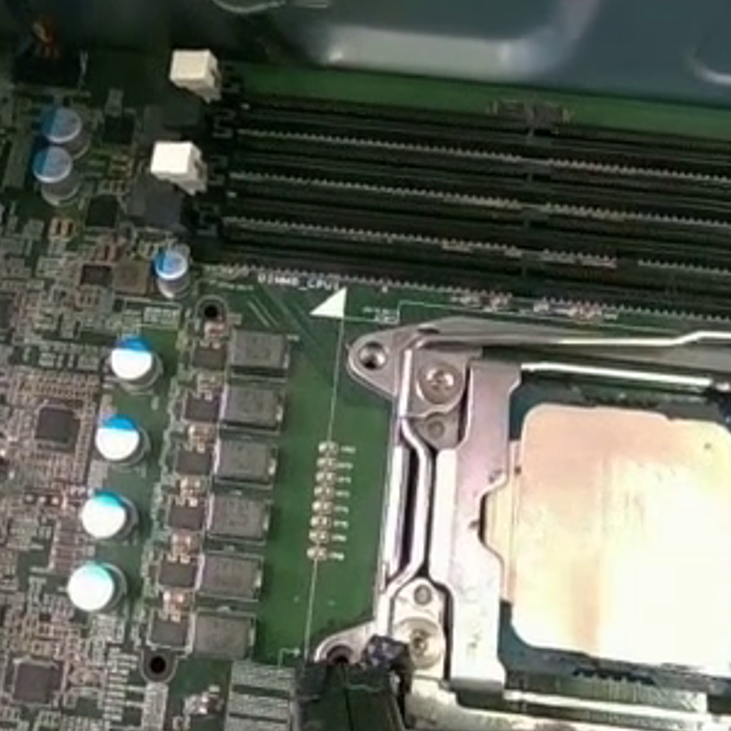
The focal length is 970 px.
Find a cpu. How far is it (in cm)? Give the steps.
Position in the image: (627, 534)
Opposite edges: (603, 658), (626, 408)
Apparent span = √((626 - 603)² + (658 - 408)²) = 251 px
Real span ≈ 4.4 cm
Distance from the camera = focal length × real span / apparent span = 970 × 4.4 / 251 = 17.0 cm
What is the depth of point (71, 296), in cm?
19.3
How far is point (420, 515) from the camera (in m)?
0.17
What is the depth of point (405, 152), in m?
0.20
